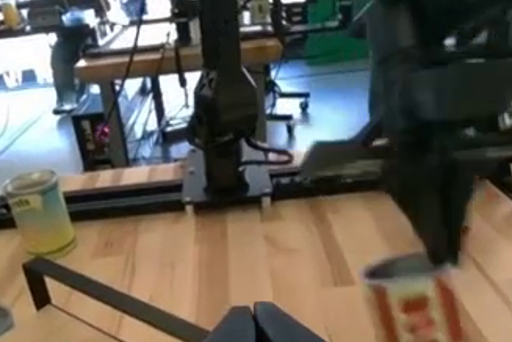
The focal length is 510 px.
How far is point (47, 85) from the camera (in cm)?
436.5
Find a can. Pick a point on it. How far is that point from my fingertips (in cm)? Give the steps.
Where the fingertips would meet: pixel (249, 326), depth ≈ 11.0 cm
Can: pixel (35, 200), depth ≈ 60.8 cm
Forward = object depth - fingertip depth = 60.8 - 11.0 = 49.8 cm
Right of the fingertips ≈ -21.0 cm
Down from the fingertips ≈ -6.4 cm
Total distance = √(forward² + right² + down²) = √(49.8² + (-21.0)² + (-6.4)²) = 54.4 cm
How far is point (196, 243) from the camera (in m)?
0.637
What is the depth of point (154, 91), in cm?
297.6
